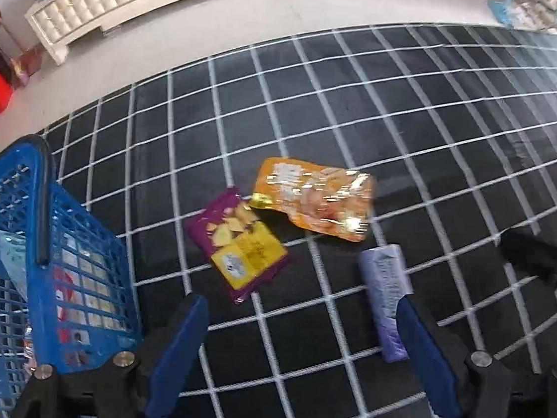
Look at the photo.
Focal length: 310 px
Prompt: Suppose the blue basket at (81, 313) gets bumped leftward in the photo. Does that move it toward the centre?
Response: no

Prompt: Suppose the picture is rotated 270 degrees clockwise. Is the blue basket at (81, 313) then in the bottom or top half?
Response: bottom

